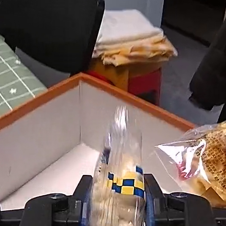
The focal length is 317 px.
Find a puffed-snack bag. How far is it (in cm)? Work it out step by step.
Location: (118, 206)
Edge pixels: (92, 186), (143, 188)
Span in the image = sqrt((143 - 92)^2 + (188 - 186)^2) = 51 px
Real span: about 2.1 cm
Depth = focal length * real span / span in the image = 317 * 2.1 / 51 = 13.1 cm
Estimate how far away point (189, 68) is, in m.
2.219
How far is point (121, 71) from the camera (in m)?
1.004
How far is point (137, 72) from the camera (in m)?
1.038
